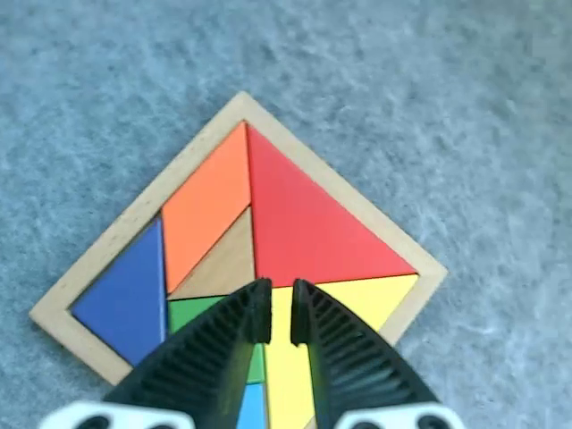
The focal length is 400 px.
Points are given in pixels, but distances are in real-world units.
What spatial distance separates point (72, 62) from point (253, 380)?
14.9 cm

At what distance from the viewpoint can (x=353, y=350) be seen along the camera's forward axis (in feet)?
0.306

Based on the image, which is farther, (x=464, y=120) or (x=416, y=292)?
(x=464, y=120)

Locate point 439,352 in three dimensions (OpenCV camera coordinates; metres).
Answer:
(0.063, 0.061, 0.178)

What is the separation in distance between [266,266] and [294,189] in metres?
0.034

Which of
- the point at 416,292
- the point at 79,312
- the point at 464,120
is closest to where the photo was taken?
the point at 79,312

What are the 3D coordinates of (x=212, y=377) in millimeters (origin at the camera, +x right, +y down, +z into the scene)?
(-18, 35, 86)

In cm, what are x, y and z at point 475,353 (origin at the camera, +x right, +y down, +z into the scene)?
(8.0, 6.2, 18.1)

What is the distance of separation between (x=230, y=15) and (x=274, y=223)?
0.096m

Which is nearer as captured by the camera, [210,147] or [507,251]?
[210,147]

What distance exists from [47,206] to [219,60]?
9.3cm

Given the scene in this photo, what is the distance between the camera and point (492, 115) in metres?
0.196

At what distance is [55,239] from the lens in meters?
0.160

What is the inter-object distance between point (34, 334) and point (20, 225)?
0.140ft

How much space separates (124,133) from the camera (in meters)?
0.168

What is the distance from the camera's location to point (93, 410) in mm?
71

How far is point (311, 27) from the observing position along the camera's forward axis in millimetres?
186

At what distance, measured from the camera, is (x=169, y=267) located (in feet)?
0.511

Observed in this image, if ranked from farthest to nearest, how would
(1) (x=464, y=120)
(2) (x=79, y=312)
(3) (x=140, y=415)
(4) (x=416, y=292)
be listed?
(1) (x=464, y=120) → (4) (x=416, y=292) → (2) (x=79, y=312) → (3) (x=140, y=415)

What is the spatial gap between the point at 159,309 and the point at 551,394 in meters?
0.179

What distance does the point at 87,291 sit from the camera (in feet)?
0.500

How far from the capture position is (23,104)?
0.162m

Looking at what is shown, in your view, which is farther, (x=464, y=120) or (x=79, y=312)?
(x=464, y=120)
